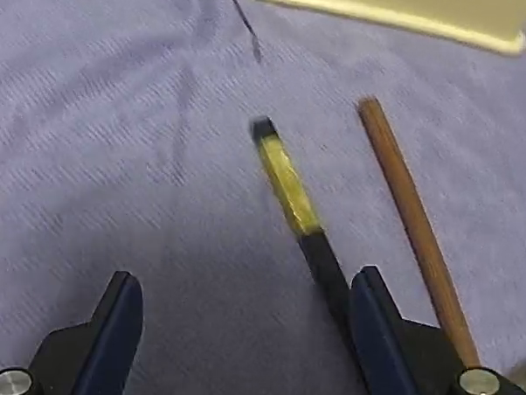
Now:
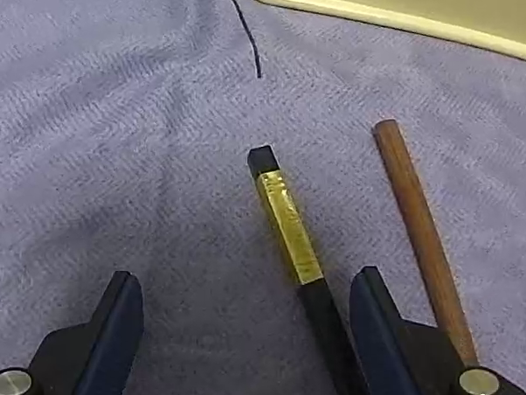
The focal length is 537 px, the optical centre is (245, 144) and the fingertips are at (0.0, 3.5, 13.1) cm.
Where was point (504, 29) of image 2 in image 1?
[471, 22]
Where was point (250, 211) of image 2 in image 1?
[253, 171]
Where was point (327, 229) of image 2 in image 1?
[320, 187]
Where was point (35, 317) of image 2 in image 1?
[64, 271]
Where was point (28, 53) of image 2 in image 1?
[47, 39]
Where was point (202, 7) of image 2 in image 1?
[205, 1]
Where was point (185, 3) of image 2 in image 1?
out of view
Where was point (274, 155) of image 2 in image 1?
[274, 126]
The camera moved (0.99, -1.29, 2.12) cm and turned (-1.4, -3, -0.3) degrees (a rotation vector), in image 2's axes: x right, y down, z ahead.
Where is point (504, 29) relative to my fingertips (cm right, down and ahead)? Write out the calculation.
In image 1: (471, 22)
Lens distortion: significant, but it mostly cancels in the depth
Corrected for the turn = (471, 22) rotated by (1.4, 3, 0.3) degrees = (507, 6)
Disparity in y = 6 - 29 = -23 px
Pixels from centre = 6 - 144 = -138 px
Depth = (focal length * move down - pixels from centre * move ahead) / disparity = (537 * (-1.29) - (-138) * 2.12) / (-23) = (-692.73 - (-292.56)) / (-23) = -400.17 / (-23) = 17.4 cm
Right of the camera ≈ 9.3 cm
Down from the camera ≈ -4.2 cm
Offset = (right, down, depth) - fingertips = (9.3, -4.2, 17.4) - (0.0, 3.5, 13.1) = (9.3, -7.7, 4.3) cm
Between the fingers? no
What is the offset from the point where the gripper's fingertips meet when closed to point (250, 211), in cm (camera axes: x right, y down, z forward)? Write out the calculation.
In image 1: (253, 171)
Lens distortion: small
Corrected for the turn = (253, 171) rotated by (1.4, 3, 0.3) degrees = (281, 158)
Disparity in y = 158 - 211 = -53 px
Pixels from centre = 158 - 144 = 14 px
Depth = (focal length * move down - pixels from centre * move ahead) / disparity = (537 * (-1.29) - 14 * 2.12) / (-53) = (-692.73 - 29.68) / (-53) = -722.41 / (-53) = 13.6 cm
Right of the camera = (x - centre x) * depth / focal length = (250 - 245) * 13.6 / 537 = 0.1 cm
Down from the camera = (y - centre y) * depth / focal length = (211 - 144) * 13.6 / 537 = 1.7 cm
Offset = (right, down, depth) - fingertips = (0.1, 1.7, 13.6) - (0.0, 3.5, 13.1) = (0.1, -1.8, 0.5) cm
Between the fingers? maybe
